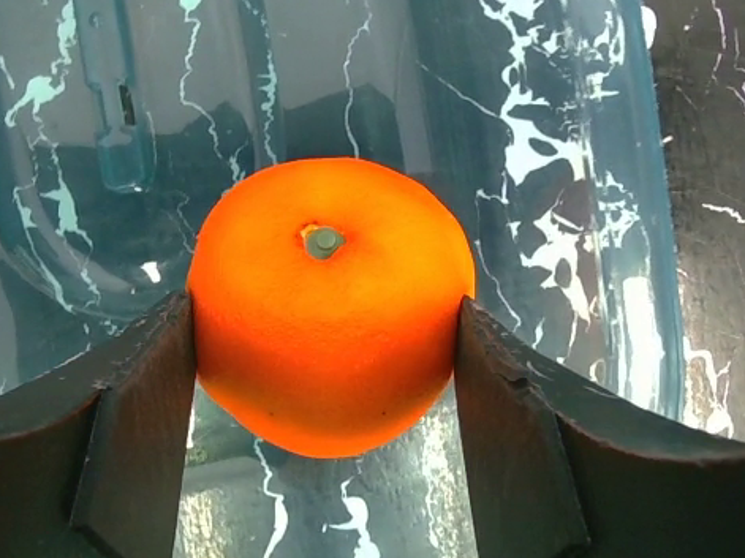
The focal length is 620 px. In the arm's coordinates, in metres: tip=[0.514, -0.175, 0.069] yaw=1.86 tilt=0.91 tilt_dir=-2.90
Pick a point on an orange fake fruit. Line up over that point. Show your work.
Orange fake fruit: pixel (328, 266)
Where the gripper would land: (331, 316)
Offset right in the picture ~ -0.002 m
Offset up in the picture ~ 0.012 m
Picture right, in the arm's axes = (cos(yaw), sin(yaw)) = (cos(1.86), sin(1.86)) = (-0.285, 0.958)
Picture up, in the arm's axes = (-sin(yaw), cos(yaw)) = (-0.958, -0.285)
Move = offset right * picture right + offset up * picture up = -0.002 * (-0.285, 0.958) + 0.012 * (-0.958, -0.285) = (-0.011, -0.005) m
New position = tip + move = (0.514, -0.175) + (-0.011, -0.005) = (0.503, -0.180) m
Distance to move = sqrt((-0.011)**2 + (-0.005)**2) = 0.012 m
Lined up to begin with (within 0.02 m)? 0.012 < 0.02, so yes
